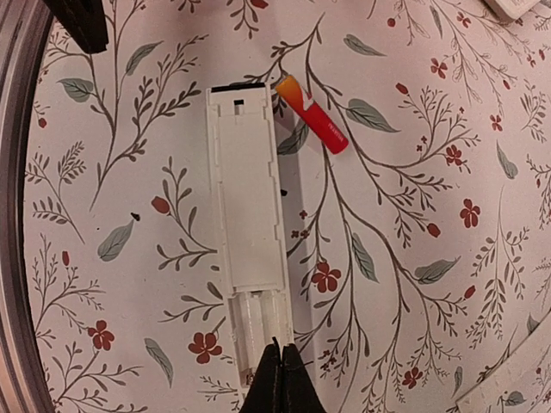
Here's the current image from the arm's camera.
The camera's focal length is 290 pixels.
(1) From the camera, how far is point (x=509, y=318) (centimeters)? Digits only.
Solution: 14.7
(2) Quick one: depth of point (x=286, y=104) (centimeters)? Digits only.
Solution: 14.8
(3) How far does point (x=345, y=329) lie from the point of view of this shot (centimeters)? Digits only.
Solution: 14.3
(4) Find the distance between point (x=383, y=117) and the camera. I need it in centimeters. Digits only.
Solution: 15.0
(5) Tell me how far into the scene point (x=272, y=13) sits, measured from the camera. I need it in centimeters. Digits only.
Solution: 15.0
